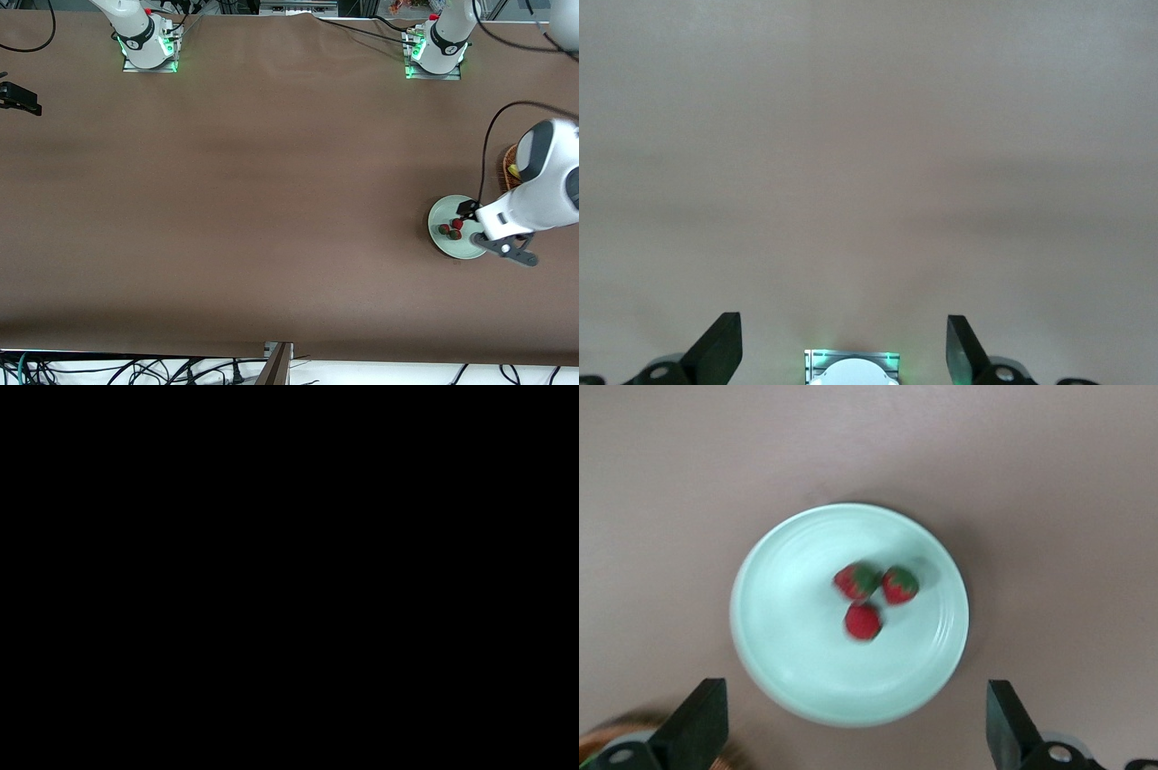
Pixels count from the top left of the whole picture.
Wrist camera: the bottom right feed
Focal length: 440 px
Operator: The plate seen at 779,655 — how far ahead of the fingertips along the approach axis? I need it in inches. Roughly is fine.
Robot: 9 in.
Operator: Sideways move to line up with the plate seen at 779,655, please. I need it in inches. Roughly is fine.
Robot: 3 in to the left.
